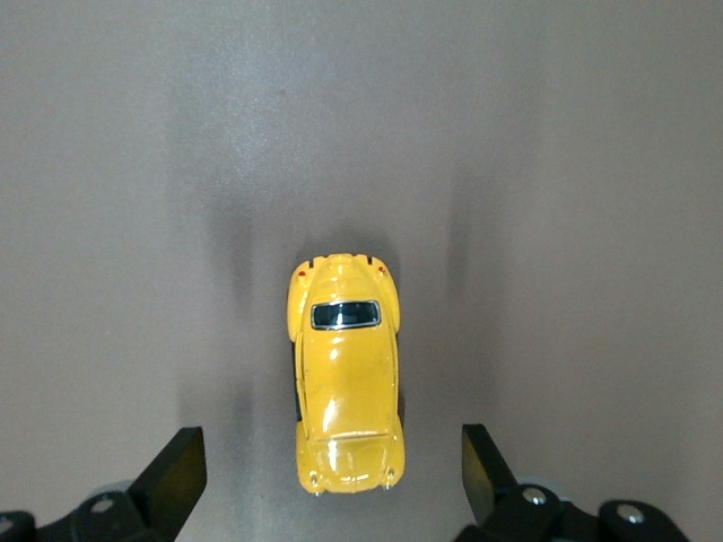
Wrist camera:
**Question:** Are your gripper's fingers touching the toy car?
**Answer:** No, they aren't.

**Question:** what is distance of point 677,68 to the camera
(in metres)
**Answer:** Approx. 0.204 m

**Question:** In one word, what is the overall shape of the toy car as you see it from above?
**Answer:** Oval

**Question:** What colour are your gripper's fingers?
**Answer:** Black

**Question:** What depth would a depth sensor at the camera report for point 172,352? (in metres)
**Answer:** Approx. 0.199 m

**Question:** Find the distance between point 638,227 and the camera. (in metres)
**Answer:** Approx. 0.213 m

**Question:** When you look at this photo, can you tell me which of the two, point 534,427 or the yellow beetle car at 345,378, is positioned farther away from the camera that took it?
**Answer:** Point 534,427

